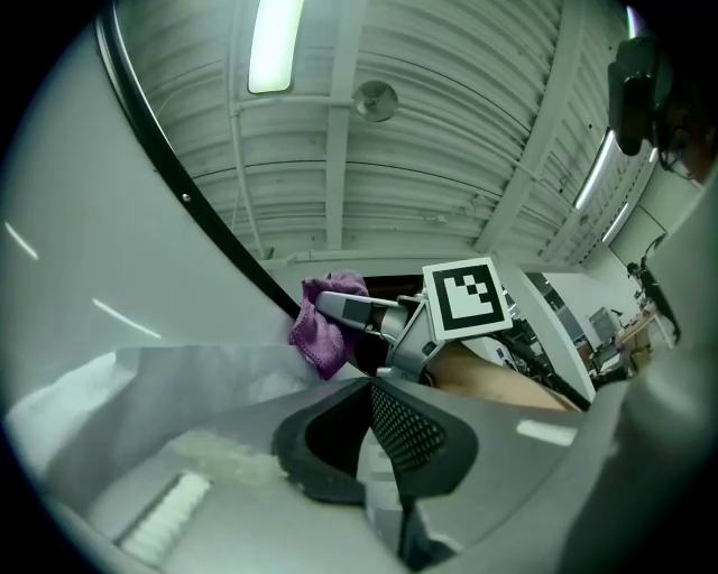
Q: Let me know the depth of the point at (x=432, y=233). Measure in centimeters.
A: 161.6 centimeters
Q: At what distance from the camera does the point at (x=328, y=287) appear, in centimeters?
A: 20.0 centimeters
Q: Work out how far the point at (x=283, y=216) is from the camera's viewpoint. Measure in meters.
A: 1.187 meters
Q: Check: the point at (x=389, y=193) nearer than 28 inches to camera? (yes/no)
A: No
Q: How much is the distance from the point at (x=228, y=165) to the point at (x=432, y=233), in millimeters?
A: 1805 millimeters
